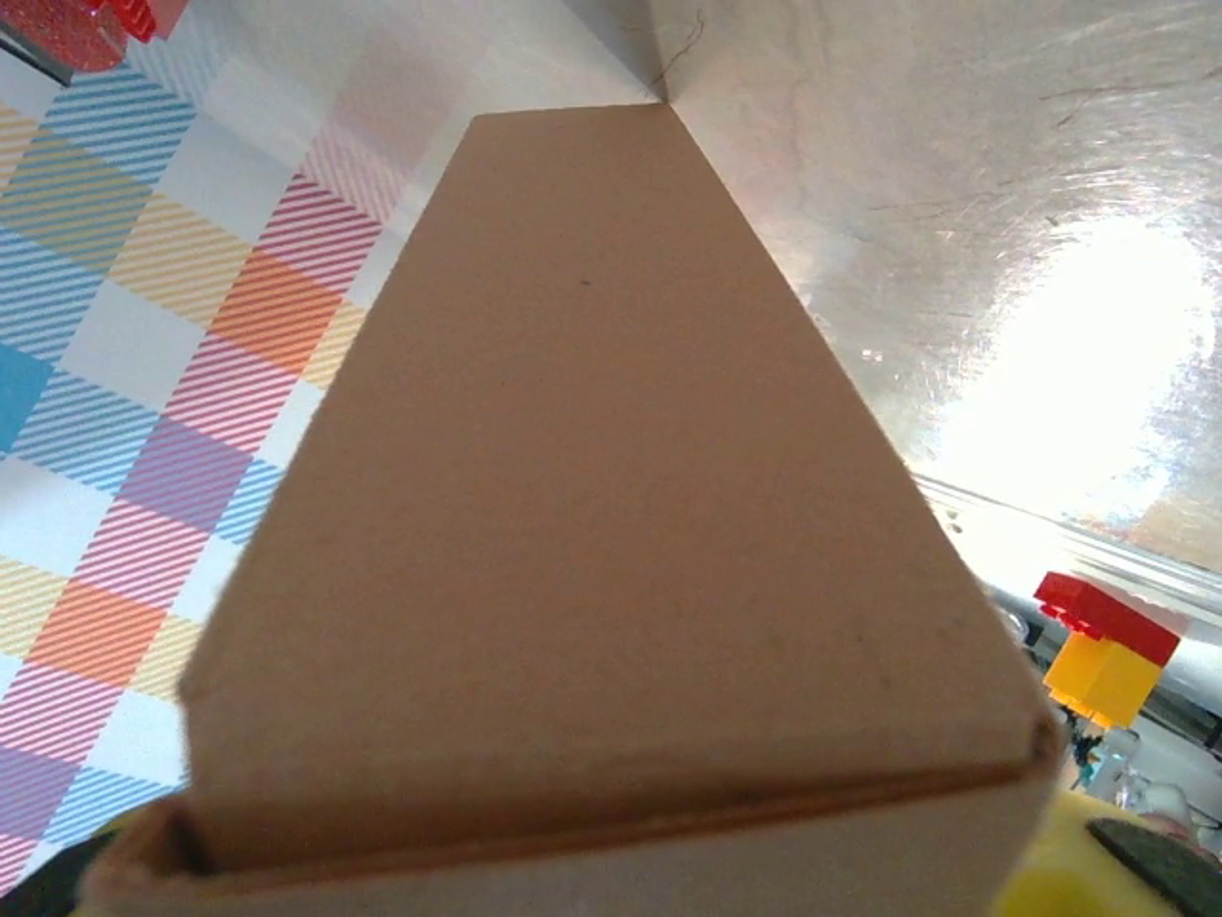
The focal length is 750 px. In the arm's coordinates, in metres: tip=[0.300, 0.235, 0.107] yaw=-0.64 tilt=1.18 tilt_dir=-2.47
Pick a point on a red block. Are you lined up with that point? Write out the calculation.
Red block: at (1072, 600)
Spot straight below the gripper: (1024, 71)
Gap right in the picture ≈ 0.232 m
Gap up in the picture ≈ -0.313 m
Picture right, in the arm's axes = (cos(yaw), sin(yaw)) = (cos(-0.64), sin(-0.64)) = (0.802, -0.597)
Picture up, in the arm's axes = (-sin(yaw), cos(yaw)) = (0.597, 0.802)
Move = gap right × picture right + gap up × picture up = 0.232 × (0.802, -0.597) + (-0.313) × (0.597, 0.802) = (-0.001, -0.390) m
New position = tip + move = (0.300, 0.235) + (-0.001, -0.390) = (0.299, -0.155) m
Length of the move = √((-0.001)² + (-0.390)²) = 0.390 m
Lined up (within 0.02 m)? 0.390 ≥ 0.02, so no
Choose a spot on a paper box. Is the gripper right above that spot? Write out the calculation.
Paper box: at (600, 621)
Spot straight below the gripper: (1024, 71)
Gap right in the picture ≈ -0.014 m
Gap up in the picture ≈ 0.044 m (measured in the arm's xy plane; from this camera angle, the point appears below the landing spot)
Picture right, in the arm's axes = (cos(yaw), sin(yaw)) = (cos(-0.64), sin(-0.64)) = (0.802, -0.597)
Picture up, in the arm's axes = (-sin(yaw), cos(yaw)) = (0.597, 0.802)
Move = gap right × picture right + gap up × picture up = -0.014 × (0.802, -0.597) + 0.044 × (0.597, 0.802) = (0.015, 0.044) m
New position = tip + move = (0.300, 0.235) + (0.015, 0.044) = (0.315, 0.279) m
Length of the move = √(0.015² + 0.044²) = 0.046 m
Lined up (within 0.02 m)? 0.046 ≥ 0.02, so no
